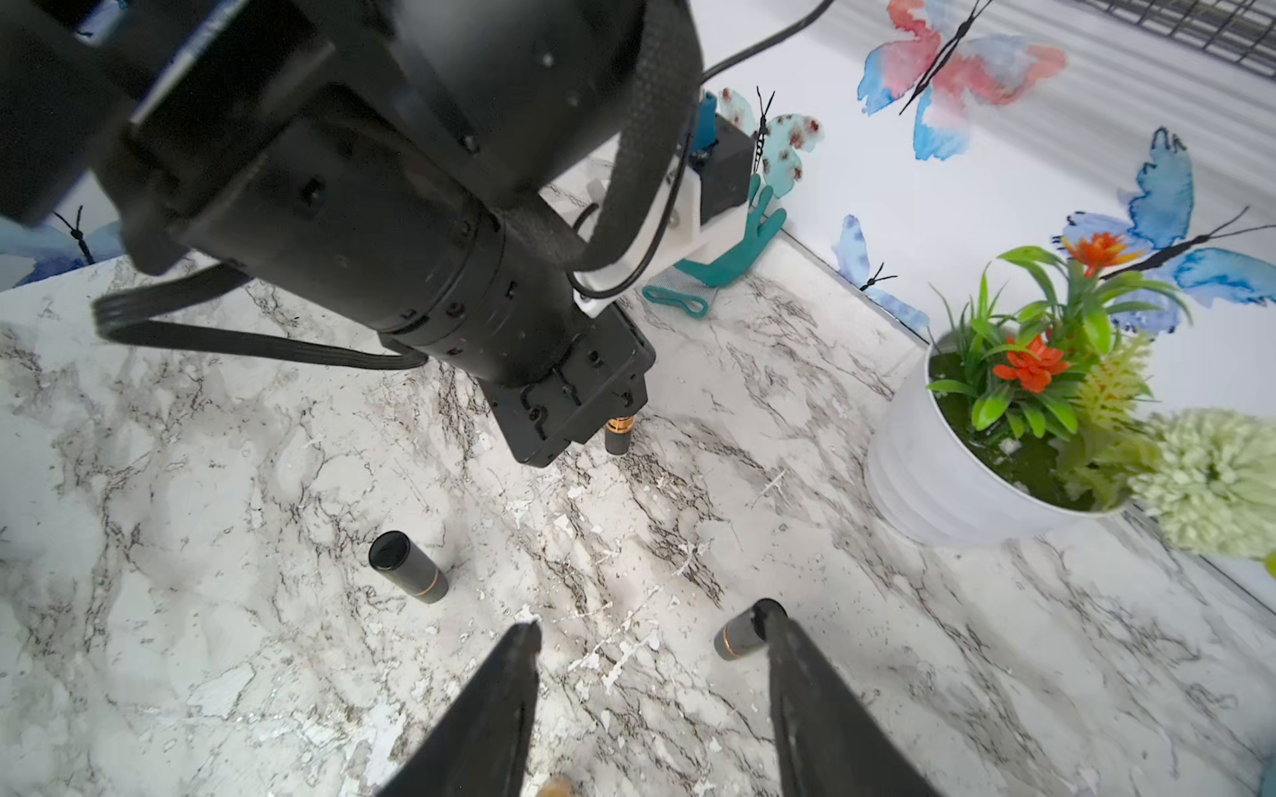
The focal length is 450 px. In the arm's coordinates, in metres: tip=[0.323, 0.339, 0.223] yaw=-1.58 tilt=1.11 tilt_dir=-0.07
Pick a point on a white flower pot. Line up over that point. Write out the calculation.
White flower pot: pixel (937, 491)
Going straight down, the gripper lands at: (601, 714)
Error right in the image ≈ 0.198 m
Error up in the image ≈ 0.107 m
Image right, in the arm's axes = (cos(yaw), sin(yaw)) = (cos(-1.58), sin(-1.58)) = (-0.009, -1.000)
Image up, in the arm's axes = (-sin(yaw), cos(yaw)) = (1.000, -0.009)
Move = error right × image right + error up × image up = 0.198 × (-0.009, -1.000) + 0.107 × (1.000, -0.009) = (0.105, -0.199) m
Target = tip + move = (0.323, 0.339) + (0.105, -0.199) = (0.428, 0.140) m
Distance to move = √(0.105² + (-0.199)²) = 0.225 m
Lined up before the move (within 0.02 m)? 0.225 ≥ 0.02, so no
